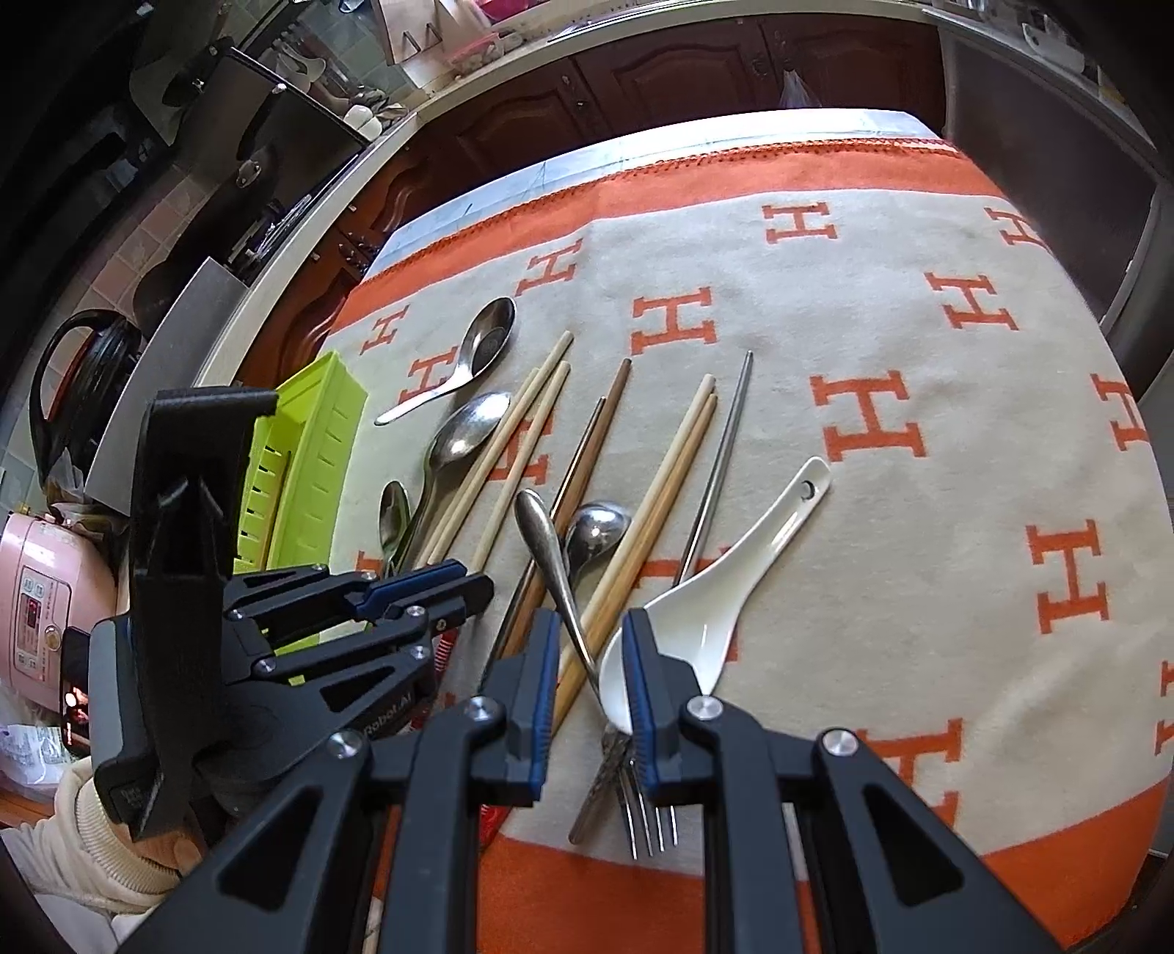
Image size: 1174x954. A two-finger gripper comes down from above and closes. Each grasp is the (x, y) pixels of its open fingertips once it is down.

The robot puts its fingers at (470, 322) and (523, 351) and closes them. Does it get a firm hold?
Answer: Yes

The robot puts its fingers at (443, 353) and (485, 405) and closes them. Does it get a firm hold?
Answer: No

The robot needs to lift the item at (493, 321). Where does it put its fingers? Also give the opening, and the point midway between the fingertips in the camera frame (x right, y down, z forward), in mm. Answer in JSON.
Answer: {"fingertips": [[462, 332], [514, 360]], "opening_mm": 69, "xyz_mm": [-68, -105, 275]}

